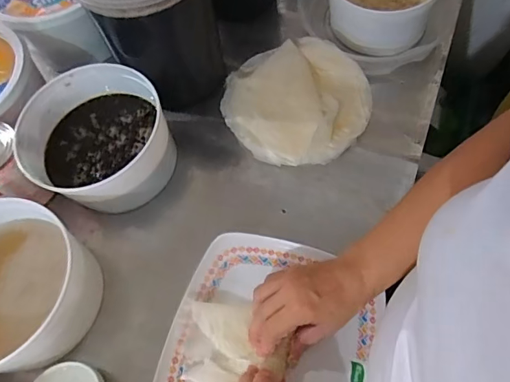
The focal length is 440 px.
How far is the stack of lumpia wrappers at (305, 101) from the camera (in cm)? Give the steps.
Endpoints: (220, 102), (372, 101)
Physical size ~ 21.5 cm
Apparent size = sqrt((372 - 220)**2 + (102 - 101)**2) = 152 px
Depth = focal length * physical size / apparent size = 440 * 21.5 / 152 = 62.2 cm
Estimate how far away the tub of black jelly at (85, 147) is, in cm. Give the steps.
Endpoints: (13, 146), (176, 146)
Physical size ~ 20.7 cm
Apparent size = 176 - 13 = 163 px
Depth = focal length * physical size / apparent size = 440 * 20.7 / 163 = 55.9 cm
